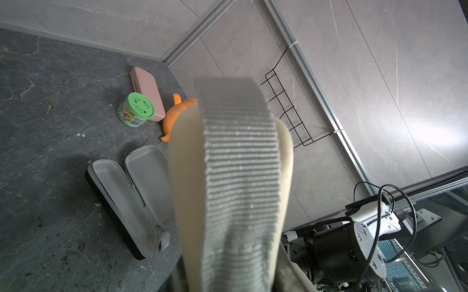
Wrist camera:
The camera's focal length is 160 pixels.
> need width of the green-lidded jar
8.0cm
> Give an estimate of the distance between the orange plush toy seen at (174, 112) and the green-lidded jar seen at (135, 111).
14.3cm
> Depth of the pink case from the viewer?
48.6cm
